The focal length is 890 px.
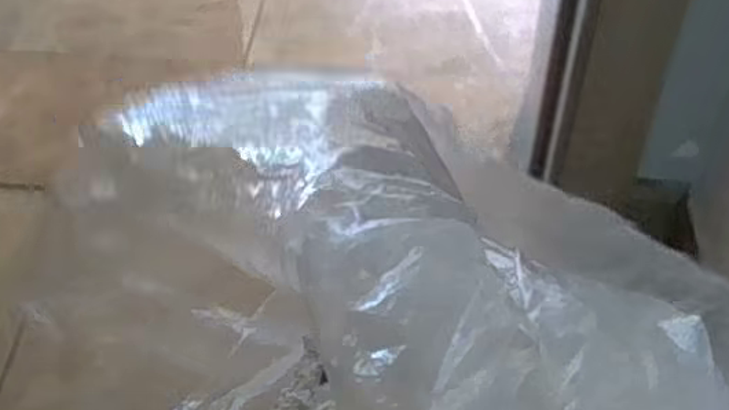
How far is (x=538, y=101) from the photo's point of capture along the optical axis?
995 millimetres

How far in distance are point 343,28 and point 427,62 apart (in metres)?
0.14

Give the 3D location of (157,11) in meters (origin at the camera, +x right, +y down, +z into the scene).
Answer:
(-0.295, -0.269, 1.301)

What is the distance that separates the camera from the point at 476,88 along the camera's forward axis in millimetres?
1175

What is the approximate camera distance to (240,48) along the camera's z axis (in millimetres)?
1242

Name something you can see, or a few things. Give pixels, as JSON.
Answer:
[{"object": "trash bag", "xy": [506, 368]}]

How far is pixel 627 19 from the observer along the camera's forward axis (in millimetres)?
813

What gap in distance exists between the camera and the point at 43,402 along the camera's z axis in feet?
2.82

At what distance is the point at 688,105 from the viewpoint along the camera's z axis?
0.88 meters

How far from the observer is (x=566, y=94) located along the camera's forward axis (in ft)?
2.93

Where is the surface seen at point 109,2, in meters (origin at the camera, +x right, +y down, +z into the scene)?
(-0.368, -0.287, 1.318)

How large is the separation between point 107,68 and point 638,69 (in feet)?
2.31

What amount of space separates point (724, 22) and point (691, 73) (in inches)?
2.26

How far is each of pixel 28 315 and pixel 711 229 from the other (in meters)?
0.70

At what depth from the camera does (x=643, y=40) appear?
2.711 feet
